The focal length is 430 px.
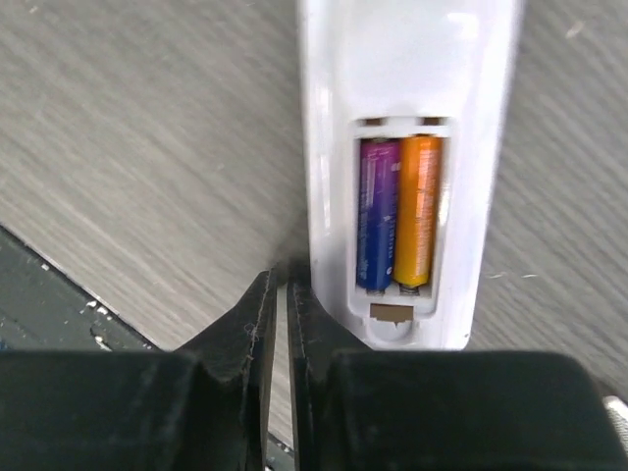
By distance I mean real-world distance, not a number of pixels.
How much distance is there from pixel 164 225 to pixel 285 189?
4.7cm

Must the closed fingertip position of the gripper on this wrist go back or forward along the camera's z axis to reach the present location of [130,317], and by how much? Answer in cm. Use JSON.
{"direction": "forward", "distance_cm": 2.1}

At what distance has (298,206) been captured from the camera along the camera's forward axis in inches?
5.46

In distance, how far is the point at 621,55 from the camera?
109mm

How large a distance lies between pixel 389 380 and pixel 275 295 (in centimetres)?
11.0

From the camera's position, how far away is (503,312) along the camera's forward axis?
0.14 metres

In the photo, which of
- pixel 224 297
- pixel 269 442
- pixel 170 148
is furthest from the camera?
pixel 269 442

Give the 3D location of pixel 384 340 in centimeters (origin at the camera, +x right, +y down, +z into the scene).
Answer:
(2.1, 3.2, 13.1)

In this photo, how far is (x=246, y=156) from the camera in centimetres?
13.4

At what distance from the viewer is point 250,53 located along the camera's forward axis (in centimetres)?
12.1

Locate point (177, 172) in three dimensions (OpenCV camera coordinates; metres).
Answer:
(-0.046, -0.021, 0.140)

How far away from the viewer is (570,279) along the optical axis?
136 mm

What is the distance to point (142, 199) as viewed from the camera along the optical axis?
0.15 meters

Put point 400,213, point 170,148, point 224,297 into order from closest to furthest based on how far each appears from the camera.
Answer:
point 400,213, point 170,148, point 224,297

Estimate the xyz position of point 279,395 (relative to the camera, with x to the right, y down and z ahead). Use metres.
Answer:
(-0.015, 0.067, 0.175)

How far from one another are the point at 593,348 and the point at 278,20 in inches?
5.66

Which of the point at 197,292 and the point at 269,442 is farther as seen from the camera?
the point at 269,442

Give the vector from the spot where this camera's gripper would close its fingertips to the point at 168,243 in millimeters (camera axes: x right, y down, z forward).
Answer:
(-41, -14, 3)

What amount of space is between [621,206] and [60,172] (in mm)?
180

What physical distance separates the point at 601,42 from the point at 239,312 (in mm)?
112

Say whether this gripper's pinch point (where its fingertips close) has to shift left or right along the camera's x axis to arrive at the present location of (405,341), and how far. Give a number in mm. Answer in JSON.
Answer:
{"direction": "right", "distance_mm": 40}

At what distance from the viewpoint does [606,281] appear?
0.13 m

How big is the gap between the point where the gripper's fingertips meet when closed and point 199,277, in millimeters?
32

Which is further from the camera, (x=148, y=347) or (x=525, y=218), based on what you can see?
(x=148, y=347)

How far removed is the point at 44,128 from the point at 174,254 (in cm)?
6.2

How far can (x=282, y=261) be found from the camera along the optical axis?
0.487 ft

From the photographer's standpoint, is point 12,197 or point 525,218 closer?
point 525,218
